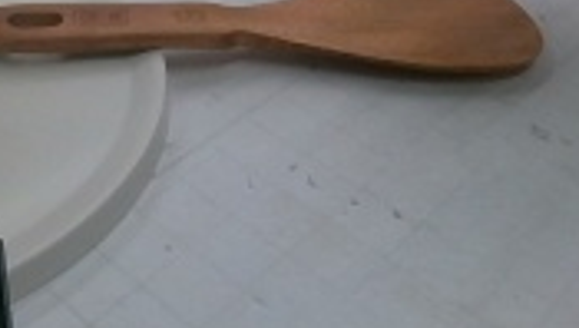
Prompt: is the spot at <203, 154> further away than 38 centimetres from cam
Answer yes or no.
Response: No.

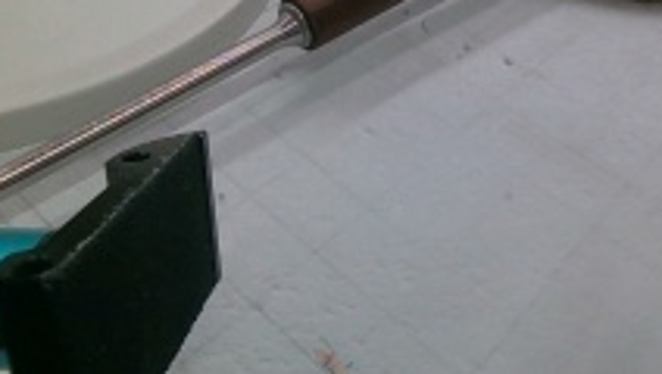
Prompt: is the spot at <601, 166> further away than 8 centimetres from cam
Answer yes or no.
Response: Yes.

